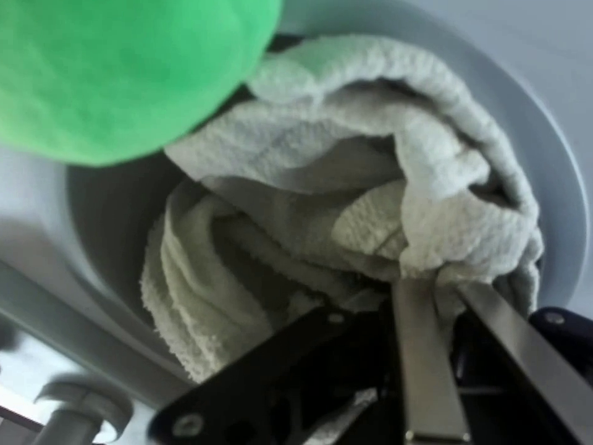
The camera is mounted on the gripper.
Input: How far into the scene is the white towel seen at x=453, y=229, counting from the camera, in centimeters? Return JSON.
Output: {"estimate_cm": 10.4}
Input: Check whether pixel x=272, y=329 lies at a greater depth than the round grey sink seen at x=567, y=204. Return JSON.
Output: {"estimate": true}
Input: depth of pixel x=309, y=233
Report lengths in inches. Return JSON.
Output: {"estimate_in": 4.9}
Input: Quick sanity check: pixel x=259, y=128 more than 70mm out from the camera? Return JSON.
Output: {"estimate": true}
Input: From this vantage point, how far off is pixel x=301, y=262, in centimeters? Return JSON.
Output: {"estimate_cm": 13.3}
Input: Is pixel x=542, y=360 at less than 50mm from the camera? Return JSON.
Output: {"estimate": false}
